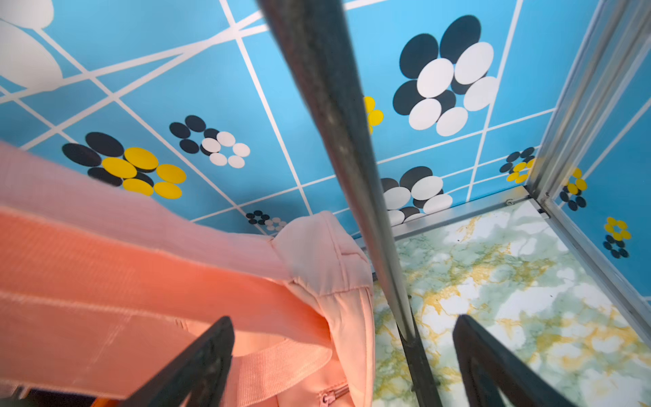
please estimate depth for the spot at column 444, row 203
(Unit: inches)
16.9in
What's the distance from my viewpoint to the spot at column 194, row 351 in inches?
2.9in
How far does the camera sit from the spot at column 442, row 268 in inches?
14.5in
